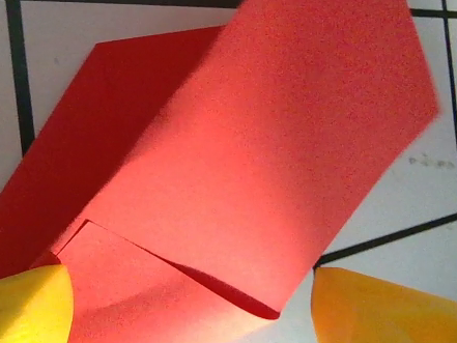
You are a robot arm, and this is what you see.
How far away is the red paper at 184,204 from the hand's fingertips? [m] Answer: About 0.031 m from the red paper at 184,204.
